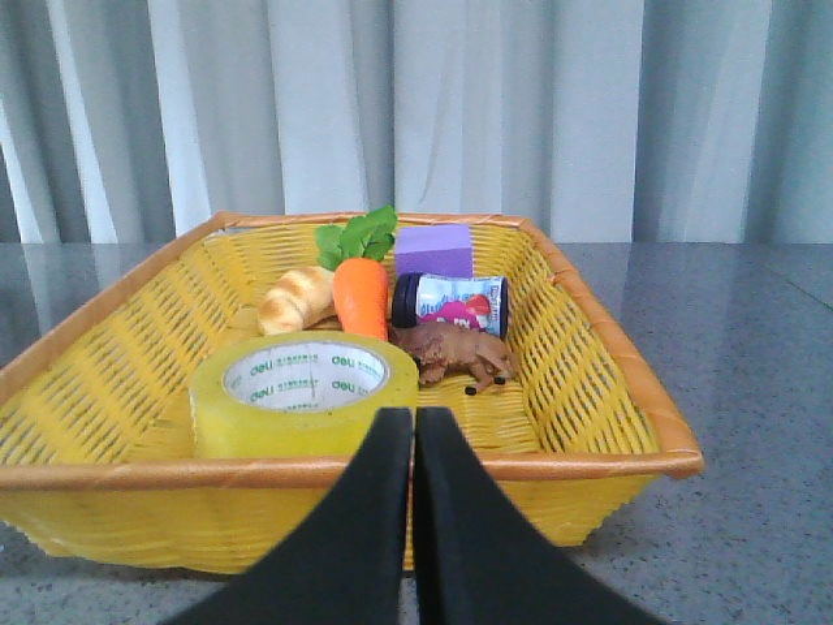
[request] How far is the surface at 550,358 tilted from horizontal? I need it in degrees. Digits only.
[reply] 60
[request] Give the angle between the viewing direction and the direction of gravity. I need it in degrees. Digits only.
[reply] 69
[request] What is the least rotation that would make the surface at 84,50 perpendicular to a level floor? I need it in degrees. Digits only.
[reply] 2
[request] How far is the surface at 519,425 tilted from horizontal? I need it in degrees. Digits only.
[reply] 8
